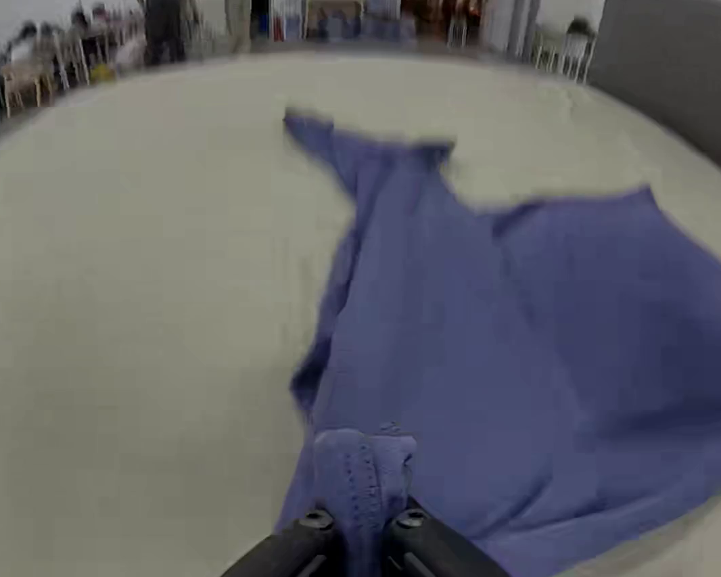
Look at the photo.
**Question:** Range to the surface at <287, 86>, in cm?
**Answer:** Around 77.1 cm.

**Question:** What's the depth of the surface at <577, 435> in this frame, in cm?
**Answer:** Estimated at 19.9 cm.

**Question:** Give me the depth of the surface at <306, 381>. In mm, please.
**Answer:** Close to 229 mm.

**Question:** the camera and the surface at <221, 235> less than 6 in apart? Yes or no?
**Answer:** No.

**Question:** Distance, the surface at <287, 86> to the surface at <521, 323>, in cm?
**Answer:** That's roughly 74.4 cm.

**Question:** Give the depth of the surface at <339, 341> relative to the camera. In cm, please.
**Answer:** 24.3 cm, roughly.

